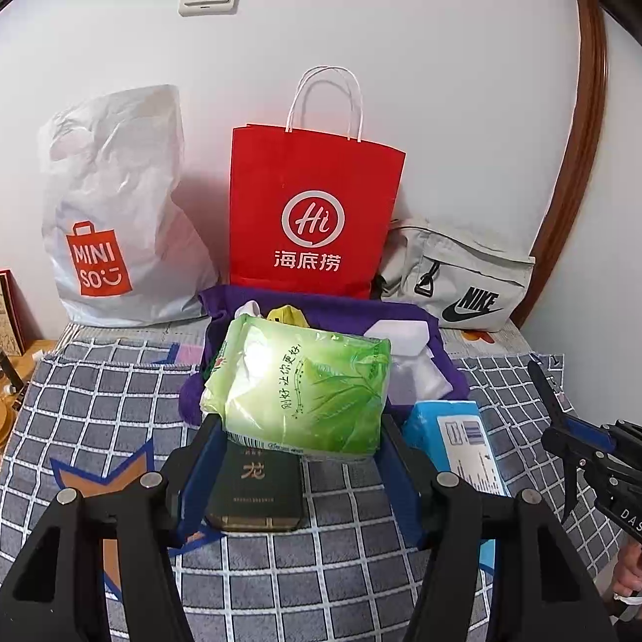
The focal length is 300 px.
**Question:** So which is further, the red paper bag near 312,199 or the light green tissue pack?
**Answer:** red paper bag

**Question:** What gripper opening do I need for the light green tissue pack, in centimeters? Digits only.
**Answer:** 7.0

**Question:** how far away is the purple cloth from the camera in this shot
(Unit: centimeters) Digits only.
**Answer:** 47.7

